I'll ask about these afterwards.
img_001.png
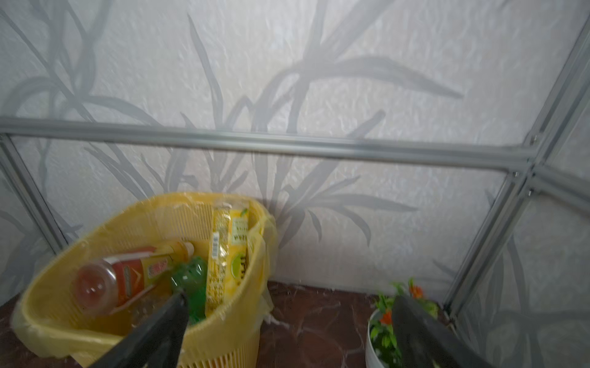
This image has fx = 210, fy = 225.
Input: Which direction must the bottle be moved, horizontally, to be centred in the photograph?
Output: right
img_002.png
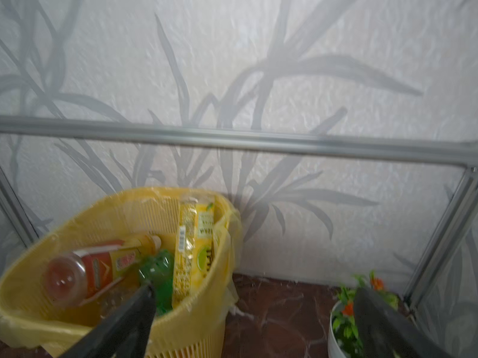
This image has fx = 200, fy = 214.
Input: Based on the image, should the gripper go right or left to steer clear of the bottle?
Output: right
